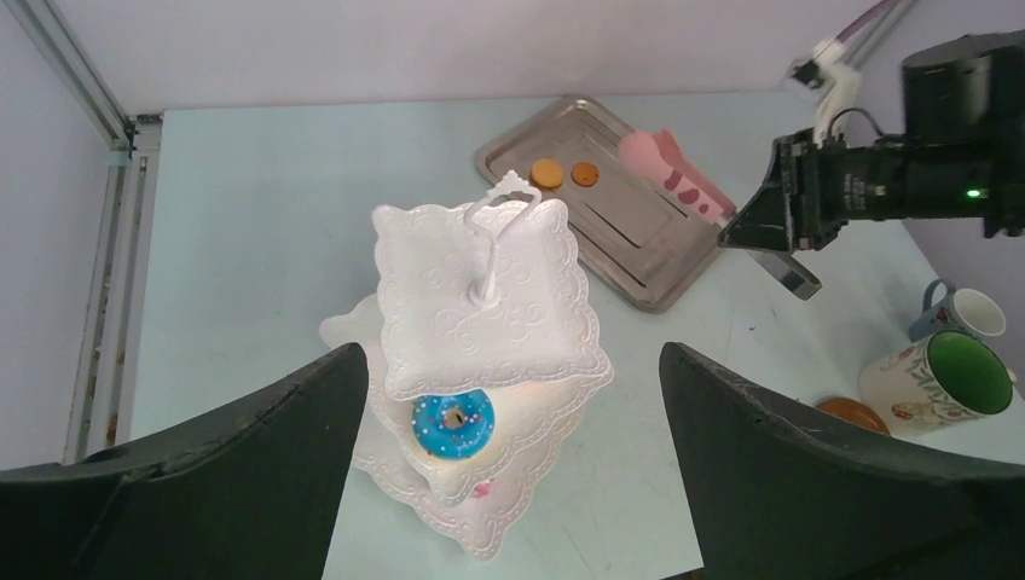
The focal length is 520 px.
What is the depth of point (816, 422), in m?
0.09
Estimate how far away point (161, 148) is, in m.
0.69
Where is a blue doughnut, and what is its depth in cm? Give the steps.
Location: (453, 419)
Edges: (414, 430), (493, 421)
Span in pixels = √((493 - 414)² + (430 - 421)²) = 80 px
Physical span ≈ 6.3 cm
Distance from the camera = focal length · physical span / span in pixels = 520 · 6.3 / 80 = 41.0 cm
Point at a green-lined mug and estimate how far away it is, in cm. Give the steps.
Location: (940, 386)
Edges: (924, 338), (946, 425)
Span in pixels = √((946 - 924)² + (425 - 338)²) = 90 px
Physical span ≈ 10.1 cm
Distance from the camera = focal length · physical span / span in pixels = 520 · 10.1 / 90 = 58.4 cm
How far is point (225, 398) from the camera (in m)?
0.55
